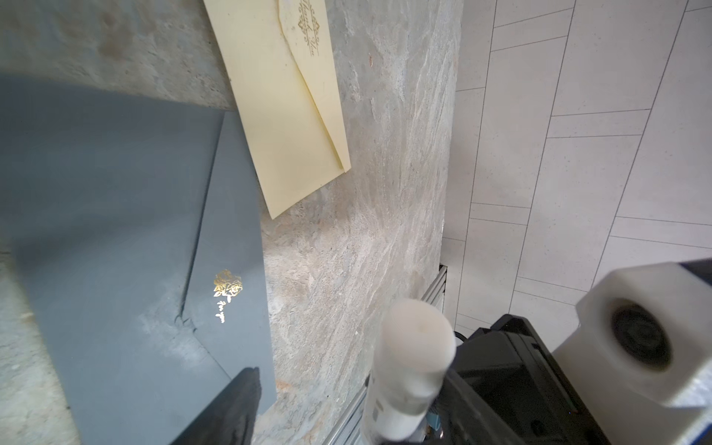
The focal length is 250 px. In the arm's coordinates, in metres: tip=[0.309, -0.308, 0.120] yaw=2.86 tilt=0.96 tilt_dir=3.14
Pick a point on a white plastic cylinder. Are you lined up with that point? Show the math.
White plastic cylinder: at (414, 353)
Going straight down, the gripper lands at: (199, 299)
Offset right in the image ≈ 0.000 m
Offset up in the image ≈ 0.023 m (measured in the arm's xy plane; from this camera angle, the point appears below the landing spot)
Image right, in the arm's axes = (cos(yaw), sin(yaw)) = (cos(2.86), sin(2.86)) = (-0.961, 0.278)
Image up, in the arm's axes = (-sin(yaw), cos(yaw)) = (-0.278, -0.961)
Move = offset right × image right + offset up × image up = 0.000 × (-0.961, 0.278) + 0.023 × (-0.278, -0.961) = (-0.006, -0.022) m
Goal = tip + move = (0.309, -0.308) + (-0.006, -0.022) = (0.303, -0.330) m
Distance to move = √((-0.006)² + (-0.022)²) = 0.023 m
Lined up (within 0.02 m)? 0.023 ≥ 0.02, so no
